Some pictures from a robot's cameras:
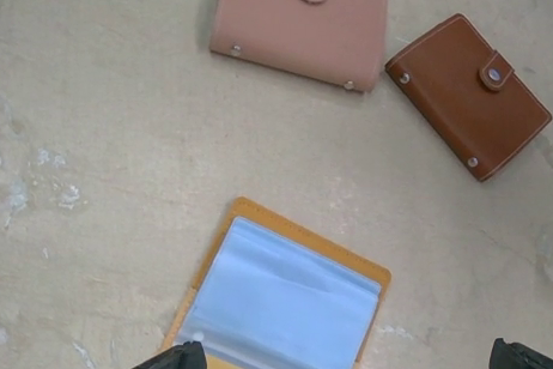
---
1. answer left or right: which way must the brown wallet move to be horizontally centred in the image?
left
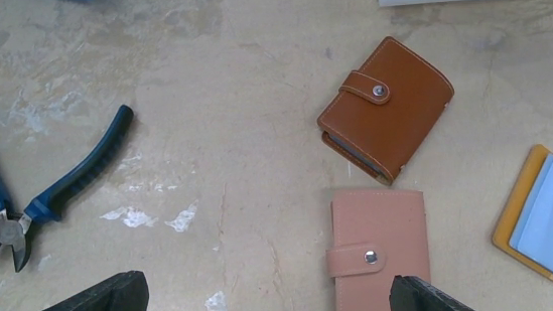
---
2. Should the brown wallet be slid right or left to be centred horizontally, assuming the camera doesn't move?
left
